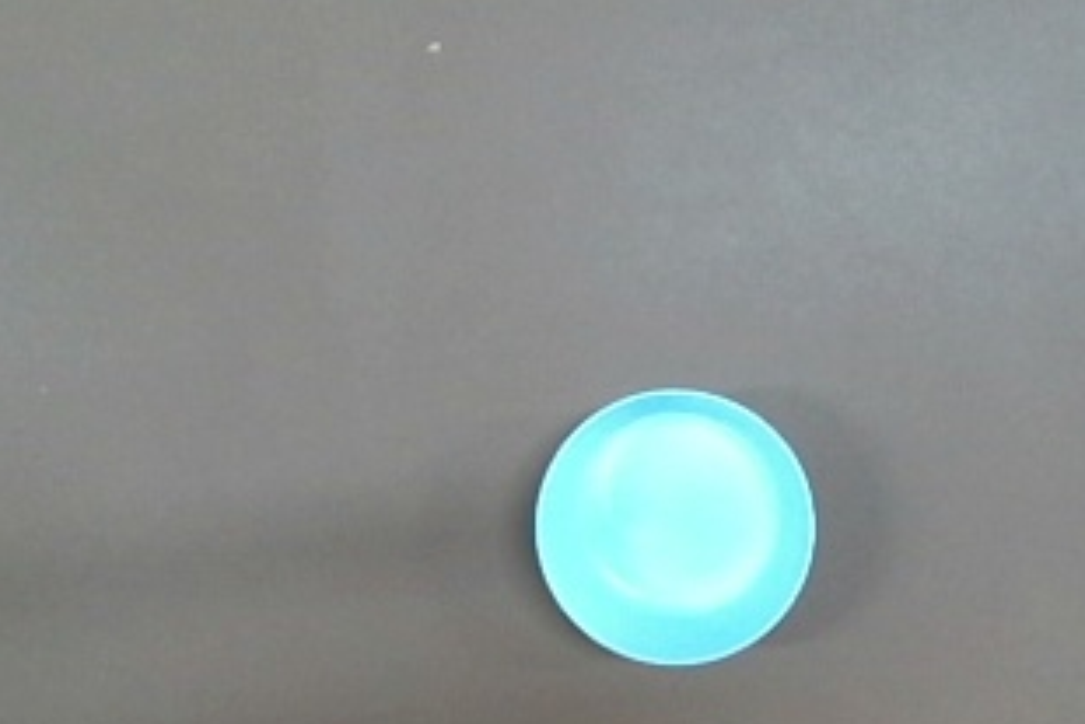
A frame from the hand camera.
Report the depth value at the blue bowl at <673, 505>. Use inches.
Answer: approx. 24 in
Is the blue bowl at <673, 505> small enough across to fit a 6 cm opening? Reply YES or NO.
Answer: NO
